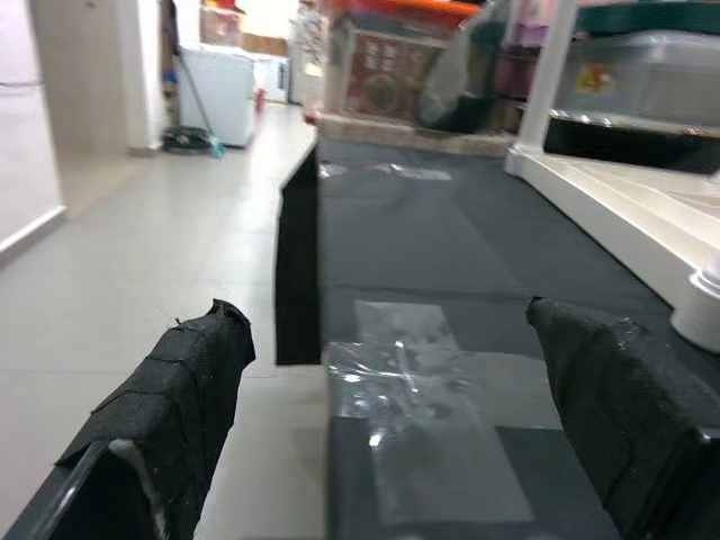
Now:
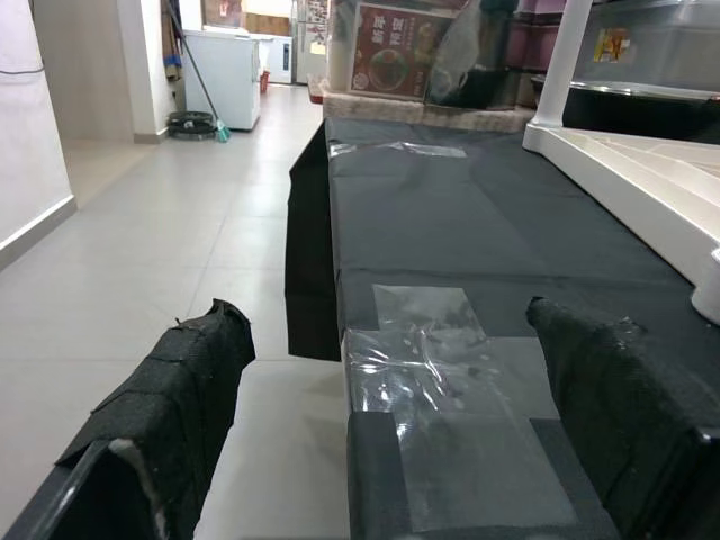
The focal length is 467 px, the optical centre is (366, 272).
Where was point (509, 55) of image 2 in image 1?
[496, 84]
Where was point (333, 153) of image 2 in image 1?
[323, 174]
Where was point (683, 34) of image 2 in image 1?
[658, 71]
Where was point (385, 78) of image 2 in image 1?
[377, 101]
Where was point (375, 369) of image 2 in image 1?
[353, 379]
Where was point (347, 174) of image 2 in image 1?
[335, 195]
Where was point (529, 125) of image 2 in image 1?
[510, 150]
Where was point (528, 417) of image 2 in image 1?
[494, 425]
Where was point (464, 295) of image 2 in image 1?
[441, 312]
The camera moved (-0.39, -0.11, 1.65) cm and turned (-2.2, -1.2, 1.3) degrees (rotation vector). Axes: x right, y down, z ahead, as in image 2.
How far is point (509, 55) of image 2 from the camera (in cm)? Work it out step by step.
In image 1: (496, 84)
Lens distortion: small
Without the rotation = (496, 84) rotated by (2.2, 1.2, -1.3) degrees = (504, 59)
Disparity in x = 504 − 509 = -5 px, too small to triangulate
Estimated depth ≈ 115.8 cm
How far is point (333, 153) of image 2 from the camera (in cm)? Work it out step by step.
In image 1: (323, 174)
Lens distortion: small
Without the rotation = (323, 174) rotated by (2.2, 1.2, -1.3) degrees = (330, 156)
Disparity in x = 330 − 333 = -3 px, too small to triangulate
Estimated depth ≈ 54.9 cm
